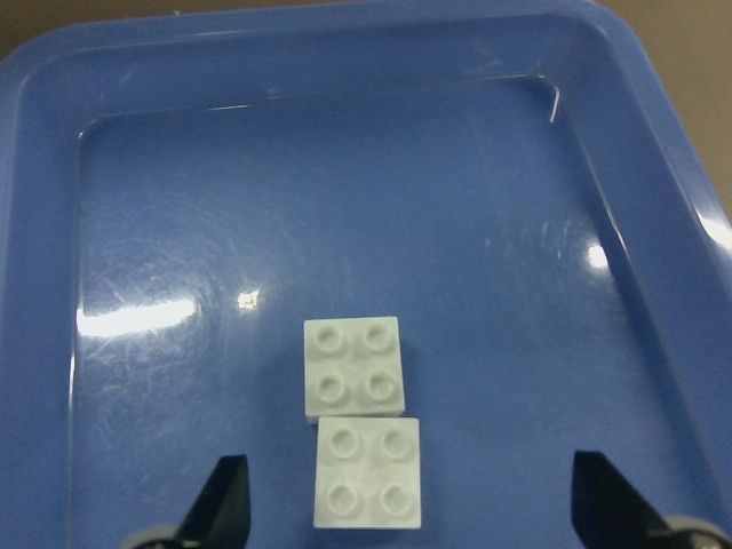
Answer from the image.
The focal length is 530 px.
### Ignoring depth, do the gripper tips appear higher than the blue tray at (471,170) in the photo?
No.

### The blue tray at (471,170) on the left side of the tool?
No

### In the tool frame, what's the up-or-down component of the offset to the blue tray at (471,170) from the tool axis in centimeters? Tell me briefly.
That's 9.4 cm up, gripper frame.

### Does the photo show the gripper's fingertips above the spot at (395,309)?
No.

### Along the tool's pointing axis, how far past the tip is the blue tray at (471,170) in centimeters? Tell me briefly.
8.5 cm along the approach axis.

